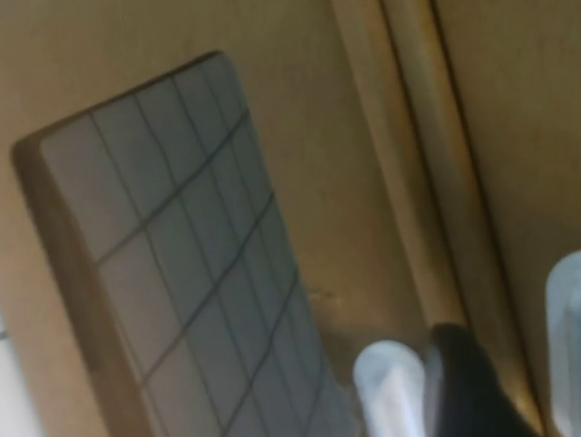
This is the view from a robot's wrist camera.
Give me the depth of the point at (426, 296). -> 13.2 centimeters
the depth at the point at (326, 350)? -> 14.7 centimeters
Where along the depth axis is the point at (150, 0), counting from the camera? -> 14.7 centimeters
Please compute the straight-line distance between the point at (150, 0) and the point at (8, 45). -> 4.6 centimeters
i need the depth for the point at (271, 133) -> 14.1 centimeters
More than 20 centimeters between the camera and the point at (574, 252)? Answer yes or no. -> no
